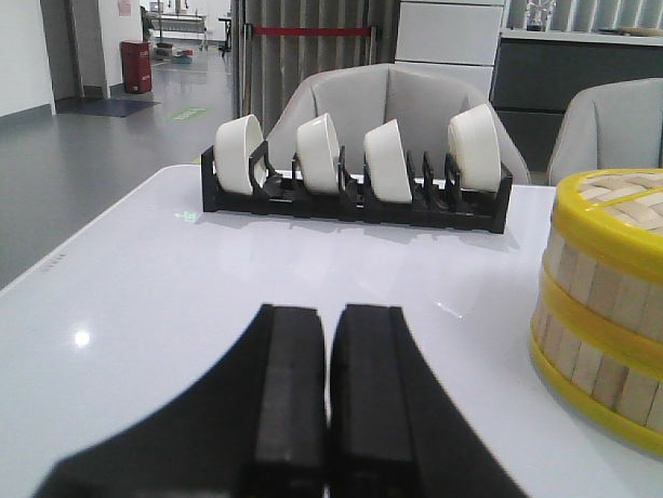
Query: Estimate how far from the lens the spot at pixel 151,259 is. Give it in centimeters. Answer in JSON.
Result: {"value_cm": 58.2}
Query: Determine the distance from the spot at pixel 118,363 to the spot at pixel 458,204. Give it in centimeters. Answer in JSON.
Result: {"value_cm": 45.4}
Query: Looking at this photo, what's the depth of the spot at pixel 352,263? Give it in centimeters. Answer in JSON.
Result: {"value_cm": 59.6}
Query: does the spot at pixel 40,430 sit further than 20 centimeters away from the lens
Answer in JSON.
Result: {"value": true}
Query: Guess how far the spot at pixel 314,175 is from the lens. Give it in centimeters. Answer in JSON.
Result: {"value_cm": 70.0}
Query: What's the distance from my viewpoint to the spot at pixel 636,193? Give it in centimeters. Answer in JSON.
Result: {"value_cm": 37.5}
